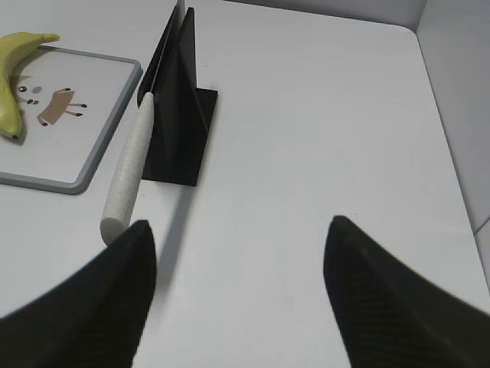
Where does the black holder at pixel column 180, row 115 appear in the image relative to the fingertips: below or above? above
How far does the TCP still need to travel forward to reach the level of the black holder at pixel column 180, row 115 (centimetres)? approximately 30.1 centimetres
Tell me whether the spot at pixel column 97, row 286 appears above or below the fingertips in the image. below
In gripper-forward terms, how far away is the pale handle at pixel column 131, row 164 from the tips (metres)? approximately 0.162 metres
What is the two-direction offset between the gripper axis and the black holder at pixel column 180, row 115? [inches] left by 2.5 inches, down by 1.7 inches
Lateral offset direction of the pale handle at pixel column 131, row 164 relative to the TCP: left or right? left
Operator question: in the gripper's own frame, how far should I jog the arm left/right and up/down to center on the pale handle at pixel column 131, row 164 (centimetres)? left by 8.1 centimetres, down by 4.0 centimetres
